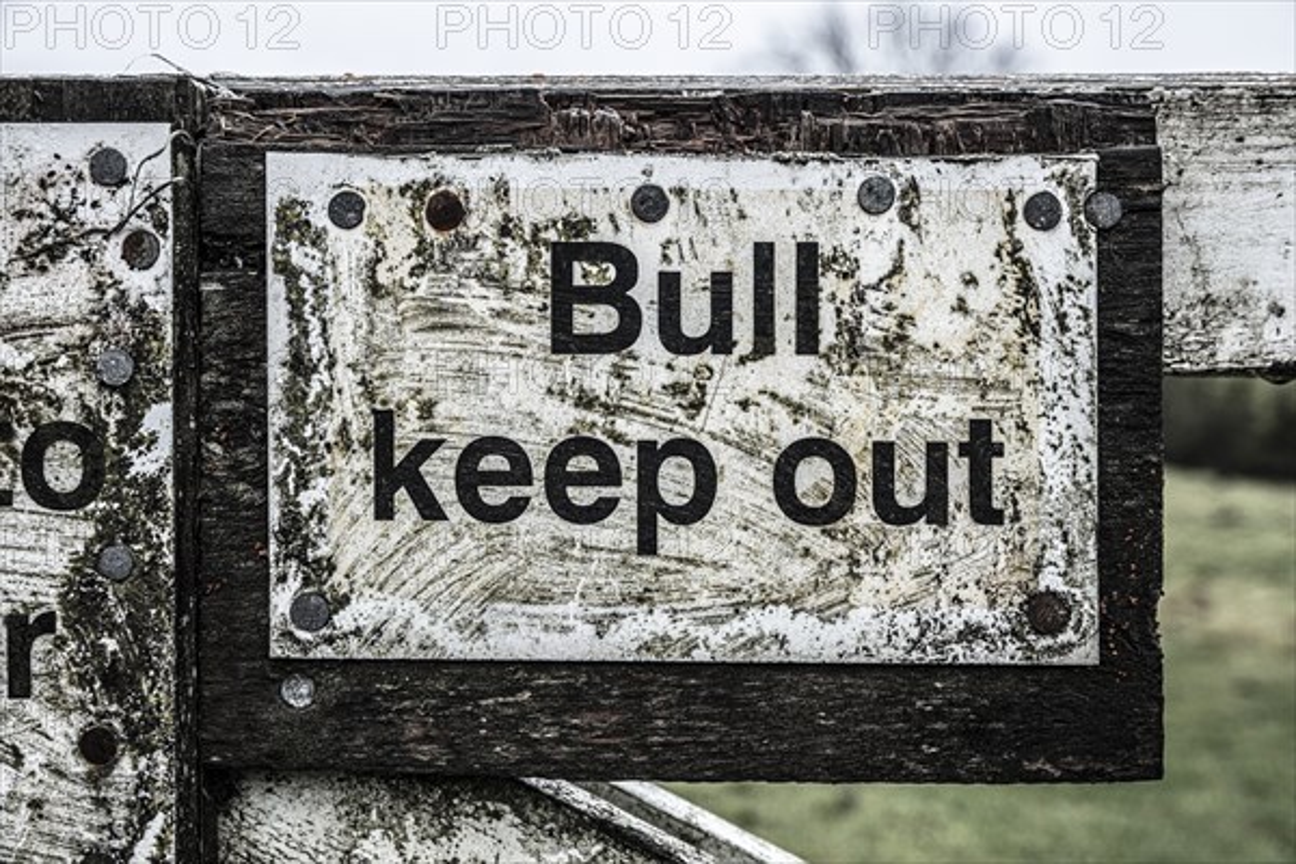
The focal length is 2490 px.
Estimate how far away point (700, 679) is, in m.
0.905
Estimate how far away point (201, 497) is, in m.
0.912
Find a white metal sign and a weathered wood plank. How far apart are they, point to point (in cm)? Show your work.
White metal sign: pixel (681, 407), depth ≈ 90.4 cm
Weathered wood plank: pixel (1230, 230), depth ≈ 91.6 cm
Difference across the image ≈ 21.2 cm
Depth difference = 91.6 - 90.4 = 1.2 cm
Distance = √(difference across the image² + depth difference²) = √(21.2² + 1.2²) = 21.2 cm
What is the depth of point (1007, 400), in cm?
89.9
